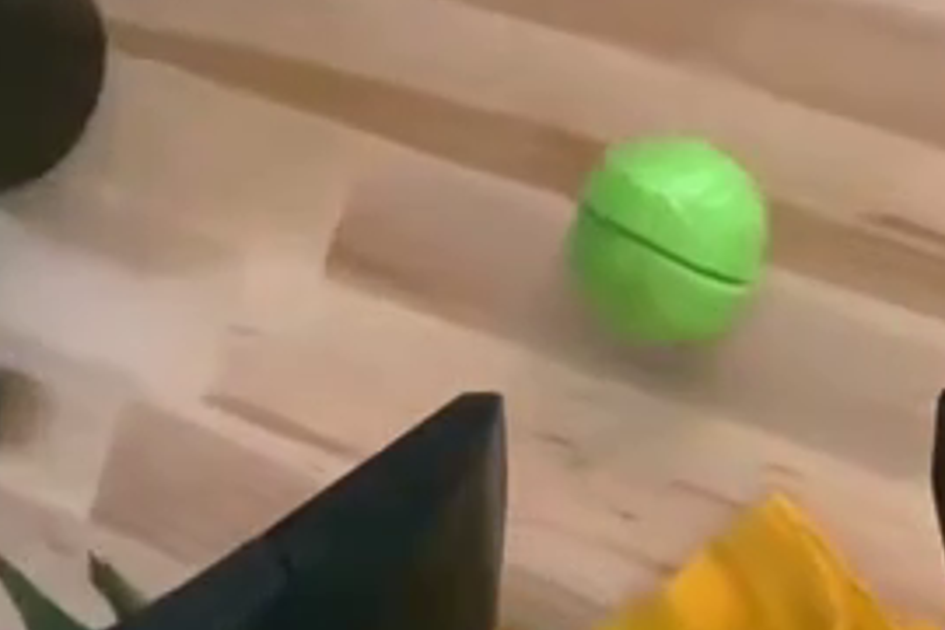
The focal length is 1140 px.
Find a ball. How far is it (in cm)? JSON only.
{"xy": [670, 211], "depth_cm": 27.8}
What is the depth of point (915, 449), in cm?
30.5
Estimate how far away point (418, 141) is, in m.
0.329
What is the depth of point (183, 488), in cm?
32.9
